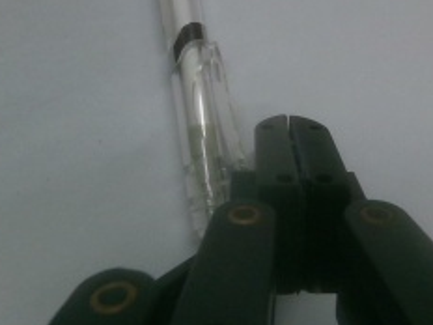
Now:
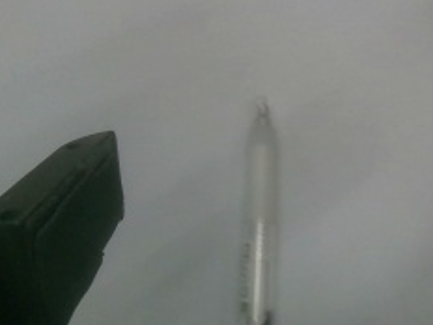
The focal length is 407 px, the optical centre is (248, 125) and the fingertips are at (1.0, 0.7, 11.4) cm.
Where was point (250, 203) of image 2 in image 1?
out of view
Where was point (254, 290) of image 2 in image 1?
[174, 8]
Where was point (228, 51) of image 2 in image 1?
out of view
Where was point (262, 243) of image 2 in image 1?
out of view
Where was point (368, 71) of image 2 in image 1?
out of view
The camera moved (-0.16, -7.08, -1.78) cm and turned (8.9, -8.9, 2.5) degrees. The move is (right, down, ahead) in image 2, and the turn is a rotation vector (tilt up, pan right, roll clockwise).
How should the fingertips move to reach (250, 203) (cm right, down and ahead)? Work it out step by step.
In image 1: out of view, so can't triangulate
Estimated depth ≈ 16.0 cm
Right of the camera = (x - centre x) · depth / focal length = (250 - 248) · 16.0 / 407 = 0.1 cm
Down from the camera = (y - centre y) · depth / focal length = (203 - 125) · 16.0 / 407 = 3.1 cm
From the fingertips = (right, down, depth) - fingertips = (0.1, 3.1, 16.0) - (1.0, 0.7, 11.4) = (-0.9, 2.4, 4.6) cm
If I closed now, would that point be between the fingertips? no
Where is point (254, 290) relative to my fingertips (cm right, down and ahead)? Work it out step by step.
In image 1: (174, 8)
Lens distortion: small
Corrected for the turn = (174, 8) rotated by (-8.9, 8.9, -2.5) degrees = (236, 77)
Shift in y = 77 - 290 = -213 px
Pixels from centre = 77 - 125 = -48 px
Depth = (focal length · move down - pixels from centre · move ahead) / shift = (407 · (-7.08) - (-48) · (-1.78)) / (-213) = (-2881.56 - 85.44) / (-213) = -2967 / (-213) = 13.9 cm
Right of the camera = (x - centre x) · depth / focal length = (254 - 248) · 13.9 / 407 = 0.2 cm
Down from the camera = (y - centre y) · depth / focal length = (290 - 125) · 13.9 / 407 = 5.6 cm
From the fingertips = (right, down, depth) - fingertips = (0.2, 5.6, 13.9) - (1.0, 0.7, 11.4) = (-0.8, 4.9, 2.5) cm
If I closed now, would that point be between the fingertips? no
